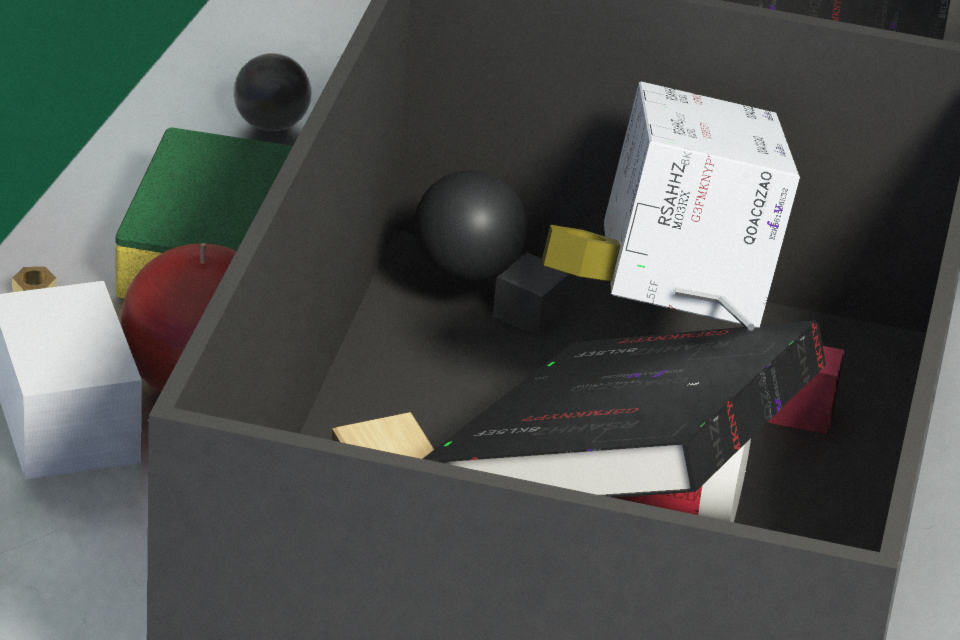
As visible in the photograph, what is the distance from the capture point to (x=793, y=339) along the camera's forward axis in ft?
4.635

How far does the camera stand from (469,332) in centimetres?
160.3

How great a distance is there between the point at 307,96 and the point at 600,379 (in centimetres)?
38.0

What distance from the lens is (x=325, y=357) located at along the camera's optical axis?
1553mm

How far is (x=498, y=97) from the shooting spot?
5.278 ft

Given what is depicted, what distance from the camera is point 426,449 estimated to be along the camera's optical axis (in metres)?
1.461

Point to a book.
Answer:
[640, 409]

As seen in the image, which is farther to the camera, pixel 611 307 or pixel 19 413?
pixel 611 307

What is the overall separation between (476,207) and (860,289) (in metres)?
0.208

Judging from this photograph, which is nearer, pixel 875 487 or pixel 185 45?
pixel 875 487

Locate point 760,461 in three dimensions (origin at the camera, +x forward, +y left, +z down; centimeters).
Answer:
(153.5, -13.5, 6.8)

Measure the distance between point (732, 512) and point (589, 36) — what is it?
260mm

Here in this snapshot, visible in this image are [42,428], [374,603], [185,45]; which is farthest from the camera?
[185,45]

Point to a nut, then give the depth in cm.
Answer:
[581,253], 144.3 cm

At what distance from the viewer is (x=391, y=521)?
126.4 cm

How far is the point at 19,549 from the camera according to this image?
145.0 cm

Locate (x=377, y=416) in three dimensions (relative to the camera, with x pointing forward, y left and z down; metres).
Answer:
(1.542, 0.050, 0.047)

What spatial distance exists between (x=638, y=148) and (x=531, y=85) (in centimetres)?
14.3

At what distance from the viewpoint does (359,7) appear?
185.7cm
